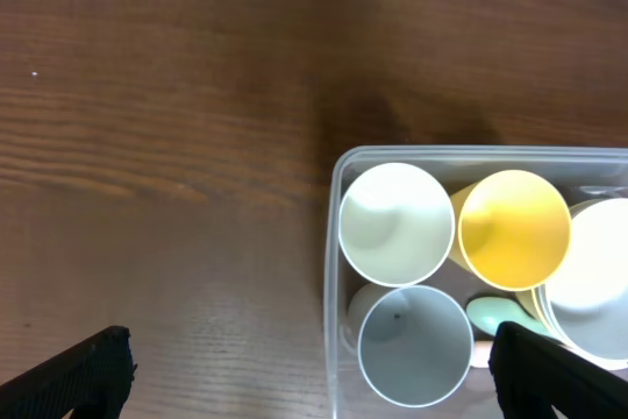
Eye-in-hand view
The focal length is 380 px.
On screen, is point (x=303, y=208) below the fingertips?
No.

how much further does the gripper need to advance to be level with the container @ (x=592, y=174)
7.7 inches ahead.

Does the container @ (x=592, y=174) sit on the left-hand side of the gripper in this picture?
no

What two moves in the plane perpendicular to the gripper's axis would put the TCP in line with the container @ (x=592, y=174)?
Move 8.6 inches right and 1.1 inches down.

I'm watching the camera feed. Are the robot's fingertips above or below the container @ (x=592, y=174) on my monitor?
The robot's fingertips appear below the container @ (x=592, y=174) in the frame.

